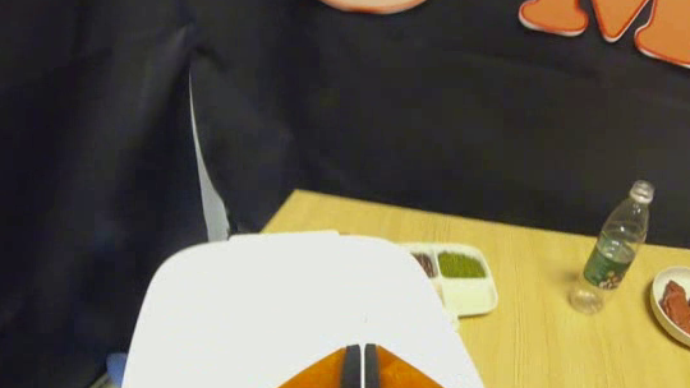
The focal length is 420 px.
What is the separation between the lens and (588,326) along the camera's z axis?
18.88 inches

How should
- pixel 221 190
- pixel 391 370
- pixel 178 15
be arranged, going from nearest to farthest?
pixel 391 370 → pixel 178 15 → pixel 221 190

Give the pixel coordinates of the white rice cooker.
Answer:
(271, 319)

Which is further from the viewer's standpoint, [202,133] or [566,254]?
[202,133]

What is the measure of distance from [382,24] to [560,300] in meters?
0.619

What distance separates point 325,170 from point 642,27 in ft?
2.435

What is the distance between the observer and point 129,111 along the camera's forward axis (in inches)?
31.03

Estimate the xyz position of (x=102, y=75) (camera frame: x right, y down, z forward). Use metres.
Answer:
(-0.488, -0.264, 0.684)

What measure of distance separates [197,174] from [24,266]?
608 mm

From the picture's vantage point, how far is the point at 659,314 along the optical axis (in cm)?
45.1

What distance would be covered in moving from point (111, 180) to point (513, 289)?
81.2 centimetres

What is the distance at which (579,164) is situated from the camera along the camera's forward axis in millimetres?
654

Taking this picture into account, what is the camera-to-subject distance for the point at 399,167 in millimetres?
842

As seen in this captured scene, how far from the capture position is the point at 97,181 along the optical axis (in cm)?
73.6

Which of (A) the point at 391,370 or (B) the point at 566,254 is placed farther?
(B) the point at 566,254

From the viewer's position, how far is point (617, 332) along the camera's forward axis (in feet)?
1.506

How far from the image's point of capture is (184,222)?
42.71 inches

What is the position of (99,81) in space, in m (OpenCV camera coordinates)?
(-0.491, -0.251, 0.678)

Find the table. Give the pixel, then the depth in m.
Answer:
[565, 358], 0.434 m
